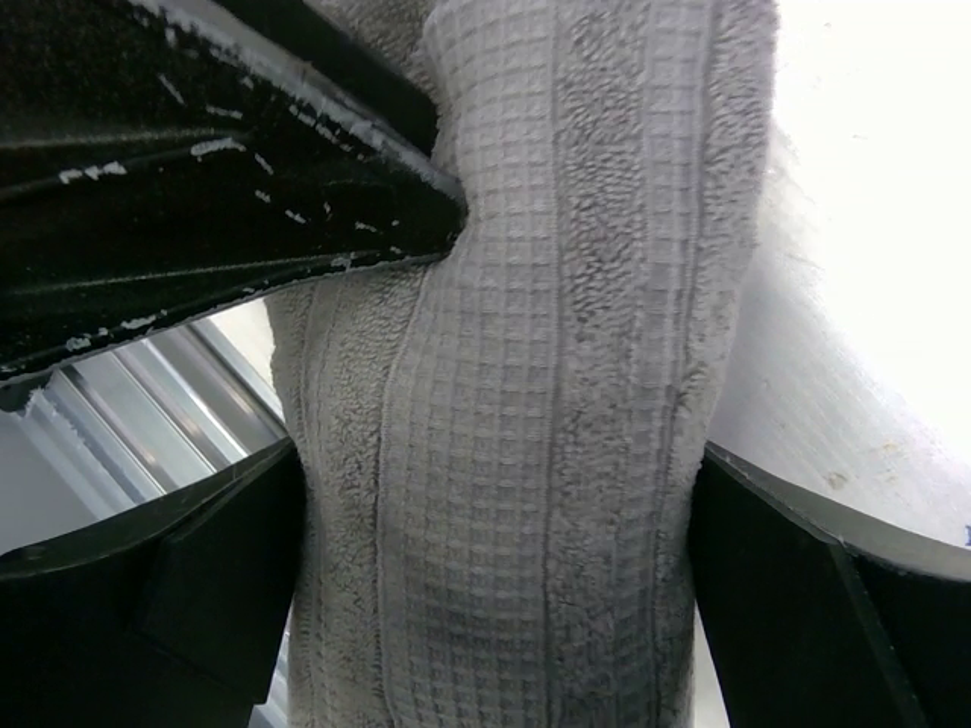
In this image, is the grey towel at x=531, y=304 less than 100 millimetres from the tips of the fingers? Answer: Yes
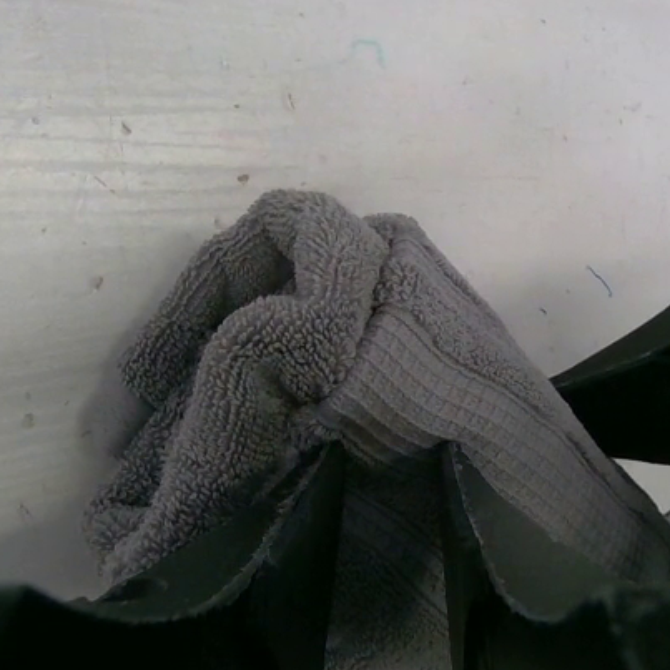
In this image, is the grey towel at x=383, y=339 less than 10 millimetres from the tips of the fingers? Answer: No
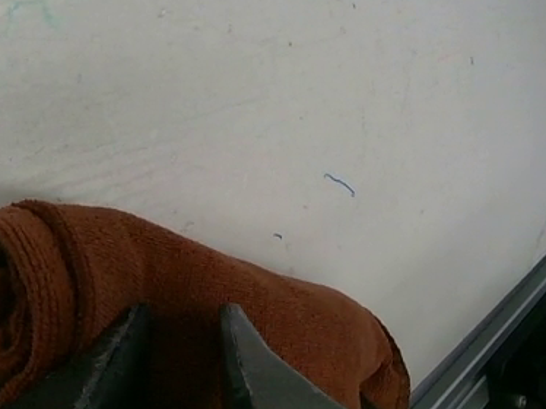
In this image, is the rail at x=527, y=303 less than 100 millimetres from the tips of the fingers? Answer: No
